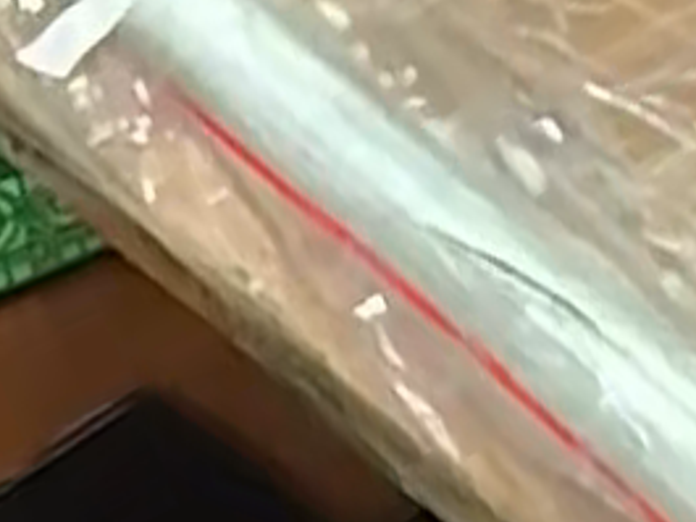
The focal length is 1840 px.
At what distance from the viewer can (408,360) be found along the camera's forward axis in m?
0.304

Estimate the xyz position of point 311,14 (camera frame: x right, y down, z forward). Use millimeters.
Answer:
(-7, -49, 368)

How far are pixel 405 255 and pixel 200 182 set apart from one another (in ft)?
0.166

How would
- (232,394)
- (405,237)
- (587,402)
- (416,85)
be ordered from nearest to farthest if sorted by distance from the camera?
(587,402), (405,237), (416,85), (232,394)

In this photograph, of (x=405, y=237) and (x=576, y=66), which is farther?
(x=576, y=66)

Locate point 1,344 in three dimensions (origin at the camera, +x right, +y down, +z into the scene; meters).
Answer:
(-0.093, 0.023, 0.508)

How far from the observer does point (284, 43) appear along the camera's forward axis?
1.171ft

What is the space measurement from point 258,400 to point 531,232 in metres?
0.180

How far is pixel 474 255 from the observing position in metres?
0.303

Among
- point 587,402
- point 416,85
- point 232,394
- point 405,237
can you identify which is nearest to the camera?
point 587,402

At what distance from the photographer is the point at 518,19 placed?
0.380 metres

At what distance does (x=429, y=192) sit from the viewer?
1.038ft

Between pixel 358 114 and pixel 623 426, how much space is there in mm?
90

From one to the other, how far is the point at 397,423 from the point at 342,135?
0.060 m

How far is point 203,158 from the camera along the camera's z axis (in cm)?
34.6

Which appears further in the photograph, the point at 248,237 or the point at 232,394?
the point at 232,394

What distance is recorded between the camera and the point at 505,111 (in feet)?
1.157

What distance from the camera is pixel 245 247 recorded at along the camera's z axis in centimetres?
33.0

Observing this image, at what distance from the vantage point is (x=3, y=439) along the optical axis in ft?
1.569

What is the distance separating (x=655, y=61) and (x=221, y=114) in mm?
91

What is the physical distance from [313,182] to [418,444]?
0.057m

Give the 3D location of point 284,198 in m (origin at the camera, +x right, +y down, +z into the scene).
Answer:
(-0.011, -0.011, 0.331)
